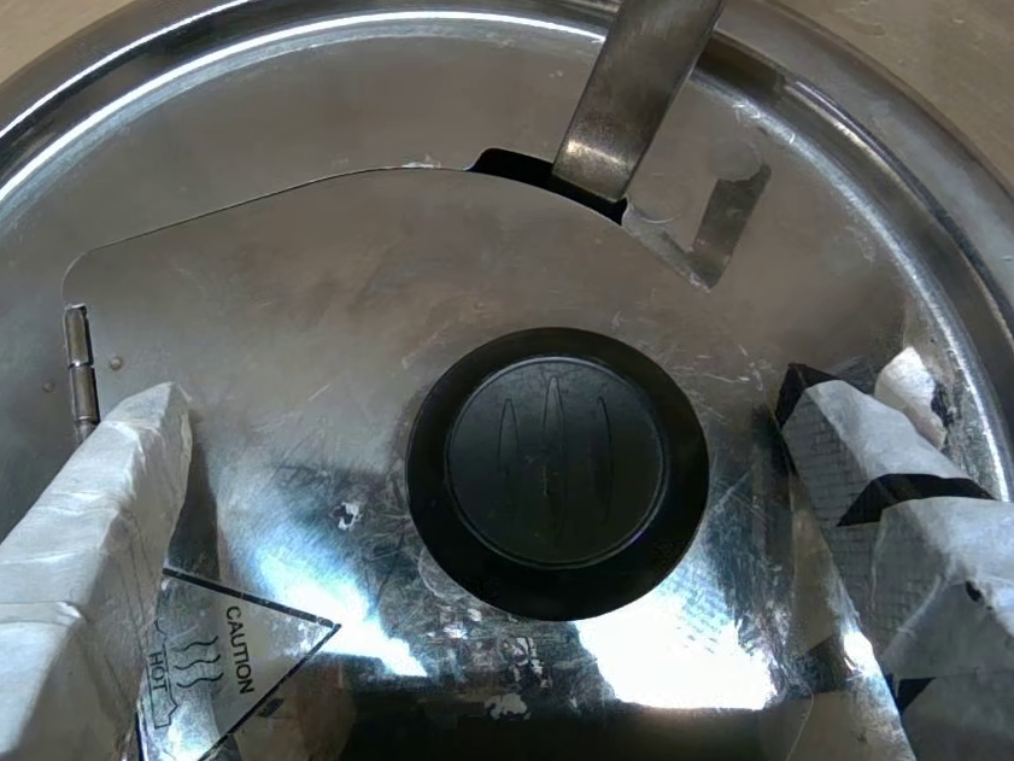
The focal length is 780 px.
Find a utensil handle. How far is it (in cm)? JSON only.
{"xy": [633, 97], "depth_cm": 13.1}
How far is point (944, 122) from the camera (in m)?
0.135
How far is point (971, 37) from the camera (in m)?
0.140
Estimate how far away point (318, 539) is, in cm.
9.8
